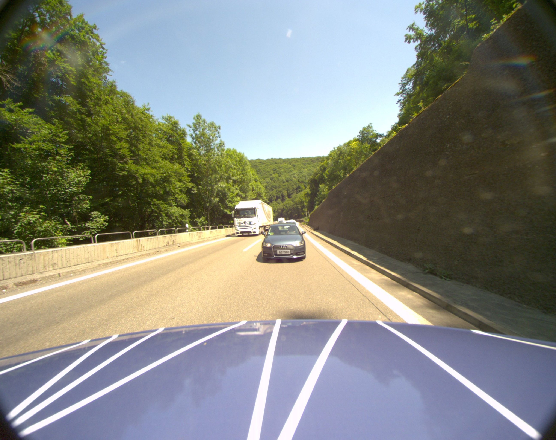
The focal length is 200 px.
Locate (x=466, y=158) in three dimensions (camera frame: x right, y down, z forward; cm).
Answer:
(424, -145, 442)

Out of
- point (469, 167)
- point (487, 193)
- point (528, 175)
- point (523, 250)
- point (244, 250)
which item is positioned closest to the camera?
point (523, 250)

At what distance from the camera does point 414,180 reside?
20.3ft

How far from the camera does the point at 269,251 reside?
6965mm

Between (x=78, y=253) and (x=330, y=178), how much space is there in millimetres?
71098

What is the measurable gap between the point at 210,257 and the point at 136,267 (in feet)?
9.52

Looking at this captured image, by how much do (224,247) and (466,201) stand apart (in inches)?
479

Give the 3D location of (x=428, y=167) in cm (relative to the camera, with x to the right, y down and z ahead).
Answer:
(435, -159, 568)

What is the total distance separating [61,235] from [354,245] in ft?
52.5

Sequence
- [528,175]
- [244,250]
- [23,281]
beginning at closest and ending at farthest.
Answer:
[528,175]
[23,281]
[244,250]

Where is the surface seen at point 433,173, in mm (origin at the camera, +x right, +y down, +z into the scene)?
(4283, -1362, 5425)

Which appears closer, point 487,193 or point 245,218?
point 487,193

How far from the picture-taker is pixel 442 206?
4.81 meters

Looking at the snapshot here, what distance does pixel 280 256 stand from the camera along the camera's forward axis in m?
6.76

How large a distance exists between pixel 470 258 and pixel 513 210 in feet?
3.46

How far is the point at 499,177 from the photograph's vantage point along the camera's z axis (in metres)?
3.58

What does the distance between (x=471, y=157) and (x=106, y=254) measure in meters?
12.7

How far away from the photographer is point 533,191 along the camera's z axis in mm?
3057

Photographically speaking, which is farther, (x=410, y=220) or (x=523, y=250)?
(x=410, y=220)

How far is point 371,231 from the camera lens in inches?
334

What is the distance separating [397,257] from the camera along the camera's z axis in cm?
610

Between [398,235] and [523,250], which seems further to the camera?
[398,235]

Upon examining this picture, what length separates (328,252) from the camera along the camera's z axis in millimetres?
9716
